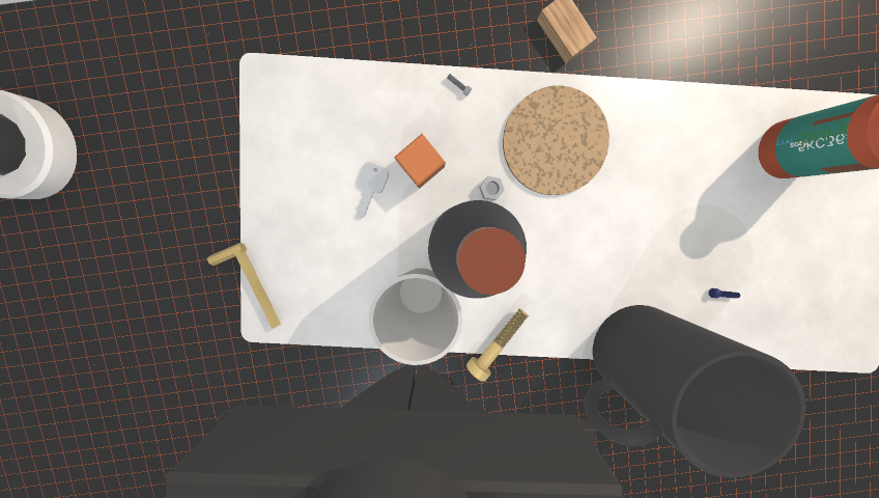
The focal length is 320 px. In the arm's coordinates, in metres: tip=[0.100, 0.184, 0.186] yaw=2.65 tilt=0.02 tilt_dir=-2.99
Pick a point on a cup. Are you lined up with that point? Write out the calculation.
Cup: pixel (416, 317)
Going straight down, the gripper lands at: (425, 299)
Error right in the picture ≈ -0.007 m
Error up in the picture ≈ -0.014 m
Picture right, in the arm's axes = (cos(yaw), sin(yaw)) = (cos(2.65), sin(2.65)) = (-0.882, 0.472)
Picture up, in the arm's axes = (-sin(yaw), cos(yaw)) = (-0.472, -0.882)
Move = error right * picture right + error up * picture up = -0.007 * (-0.882, 0.472) + (-0.014) * (-0.472, -0.882) = (0.013, 0.009) m
Goal = tip + move = (0.100, 0.184) + (0.013, 0.009) = (0.113, 0.193) m
Length of the move = sqrt(0.013^2 + 0.009^2) = 0.016 m
Lined up (within 0.02 m)? 0.016 < 0.02, so yes
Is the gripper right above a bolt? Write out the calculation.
Bolt: pixel (495, 348)
Going straight down, the gripper lands at: (425, 299)
Error right in the picture ≈ 0.066 m
Error up in the picture ≈ -0.042 m
Picture right, in the arm's axes = (cos(yaw), sin(yaw)) = (cos(2.65), sin(2.65)) = (-0.882, 0.472)
Picture up, in the arm's axes = (-sin(yaw), cos(yaw)) = (-0.472, -0.882)
Move = error right * picture right + error up * picture up = 0.066 * (-0.882, 0.472) + (-0.042) * (-0.472, -0.882) = (-0.038, 0.068) m
Goal = tip + move = (0.100, 0.184) + (-0.038, 0.068) = (0.062, 0.252) m
Length of the move = sqrt((-0.038)^2 + 0.068^2) = 0.078 m
Lined up (within 0.02 m)? 0.078 >= 0.02, so no
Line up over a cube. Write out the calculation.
Cube: pixel (420, 161)
Going straight down, the gripper lands at: (425, 299)
Error right in the picture ≈ -0.006 m
Error up in the picture ≈ 0.123 m
Picture right, in the arm's axes = (cos(yaw), sin(yaw)) = (cos(2.65), sin(2.65)) = (-0.882, 0.472)
Picture up, in the arm's axes = (-sin(yaw), cos(yaw)) = (-0.472, -0.882)
Move = error right * picture right + error up * picture up = -0.006 * (-0.882, 0.472) + 0.123 * (-0.472, -0.882) = (-0.053, -0.111) m
Goal = tip + move = (0.100, 0.184) + (-0.053, -0.111) = (0.047, 0.073) m
Length of the move = sqrt((-0.053)^2 + (-0.111)^2) = 0.123 m
Lined up before moving (within 0.02 m)? 0.123 >= 0.02, so no
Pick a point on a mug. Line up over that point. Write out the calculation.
Mug: pixel (717, 406)
Going straight down, the gripper lands at: (425, 299)
Error right in the picture ≈ 0.243 m
Error up in the picture ≈ -0.071 m
Picture right, in the arm's axes = (cos(yaw), sin(yaw)) = (cos(2.65), sin(2.65)) = (-0.882, 0.472)
Picture up, in the arm's axes = (-sin(yaw), cos(yaw)) = (-0.472, -0.882)
Move = error right * picture right + error up * picture up = 0.243 * (-0.882, 0.472) + (-0.071) * (-0.472, -0.882) = (-0.181, 0.177) m
Goal = tip + move = (0.100, 0.184) + (-0.181, 0.177) = (-0.081, 0.361) m
Length of the move = sqrt((-0.181)^2 + 0.177^2) = 0.253 m
Lined up before moving (within 0.02 m)? 0.253 >= 0.02, so no
